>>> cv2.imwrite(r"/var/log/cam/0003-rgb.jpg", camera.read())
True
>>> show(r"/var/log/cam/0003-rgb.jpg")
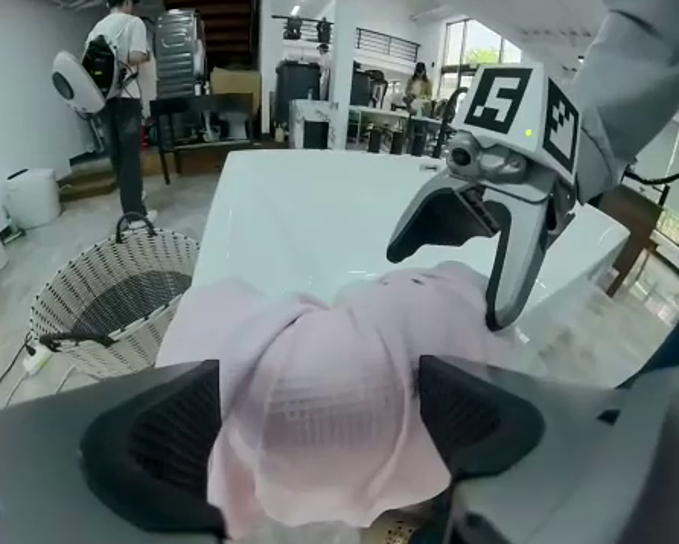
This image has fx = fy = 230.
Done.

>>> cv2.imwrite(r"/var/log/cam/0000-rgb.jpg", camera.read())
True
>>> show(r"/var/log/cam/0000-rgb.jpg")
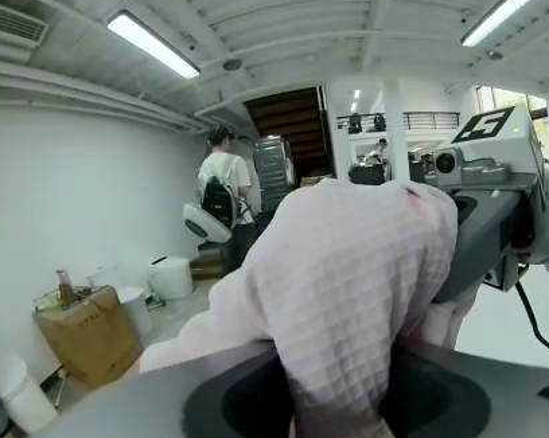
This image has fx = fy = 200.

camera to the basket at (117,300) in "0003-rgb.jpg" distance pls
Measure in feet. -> 1.7 ft
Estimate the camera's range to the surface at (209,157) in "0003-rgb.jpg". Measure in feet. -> 7.3 ft
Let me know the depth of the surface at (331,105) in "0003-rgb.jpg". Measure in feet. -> 6.6 ft
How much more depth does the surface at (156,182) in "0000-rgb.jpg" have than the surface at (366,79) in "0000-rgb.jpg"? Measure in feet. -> 1.9 ft
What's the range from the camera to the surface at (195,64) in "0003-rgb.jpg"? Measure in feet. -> 5.6 ft
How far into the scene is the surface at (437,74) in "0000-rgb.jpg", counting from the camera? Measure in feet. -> 7.0 ft
